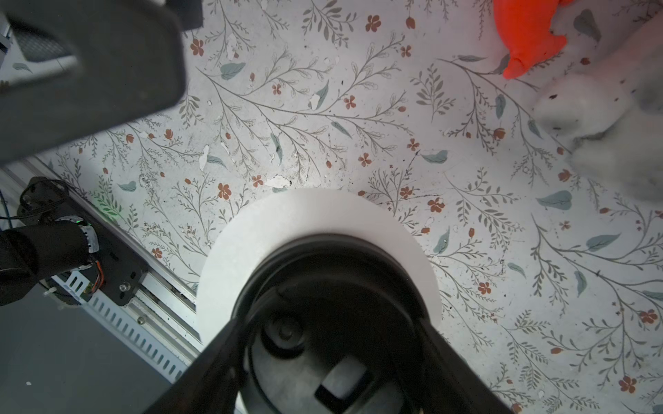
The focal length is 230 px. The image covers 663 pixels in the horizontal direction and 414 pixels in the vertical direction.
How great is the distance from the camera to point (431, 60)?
0.815ft

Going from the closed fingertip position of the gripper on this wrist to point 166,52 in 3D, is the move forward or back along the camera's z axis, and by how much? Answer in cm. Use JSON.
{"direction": "back", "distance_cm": 5.5}

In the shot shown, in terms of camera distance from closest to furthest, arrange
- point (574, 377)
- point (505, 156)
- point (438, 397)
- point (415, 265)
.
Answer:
point (438, 397), point (415, 265), point (505, 156), point (574, 377)

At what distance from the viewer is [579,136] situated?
0.22 meters

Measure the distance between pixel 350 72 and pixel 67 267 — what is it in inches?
16.25

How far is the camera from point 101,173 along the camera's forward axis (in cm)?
31.4

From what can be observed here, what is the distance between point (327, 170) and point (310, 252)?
0.19m

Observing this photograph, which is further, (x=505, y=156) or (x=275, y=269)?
(x=505, y=156)

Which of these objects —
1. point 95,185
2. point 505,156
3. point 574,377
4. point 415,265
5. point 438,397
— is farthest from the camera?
point 95,185

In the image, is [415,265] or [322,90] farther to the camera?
[322,90]

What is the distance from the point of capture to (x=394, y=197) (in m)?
0.27

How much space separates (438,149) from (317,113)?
14.2 cm

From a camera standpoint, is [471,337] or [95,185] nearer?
[471,337]

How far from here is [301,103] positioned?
269 mm

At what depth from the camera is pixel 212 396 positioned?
7.2cm

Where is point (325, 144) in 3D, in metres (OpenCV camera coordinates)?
(-0.004, -0.064, 0.270)

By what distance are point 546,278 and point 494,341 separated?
9.2 centimetres

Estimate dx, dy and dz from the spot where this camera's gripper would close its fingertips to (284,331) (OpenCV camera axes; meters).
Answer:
(-0.016, -0.009, -0.013)

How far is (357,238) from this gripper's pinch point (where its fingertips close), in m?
0.04

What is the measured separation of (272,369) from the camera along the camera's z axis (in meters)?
0.08

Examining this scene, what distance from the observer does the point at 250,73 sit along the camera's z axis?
0.27 metres

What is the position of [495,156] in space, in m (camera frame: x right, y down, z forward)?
(0.184, -0.048, 0.255)

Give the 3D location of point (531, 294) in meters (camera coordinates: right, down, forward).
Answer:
(0.237, 0.100, 0.271)

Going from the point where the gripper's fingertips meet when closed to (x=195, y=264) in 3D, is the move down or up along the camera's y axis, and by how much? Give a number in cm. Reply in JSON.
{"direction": "down", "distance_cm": 2.6}

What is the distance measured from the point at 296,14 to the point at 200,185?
8.71 inches

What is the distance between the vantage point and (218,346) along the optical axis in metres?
0.08

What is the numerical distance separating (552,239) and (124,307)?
0.55 m
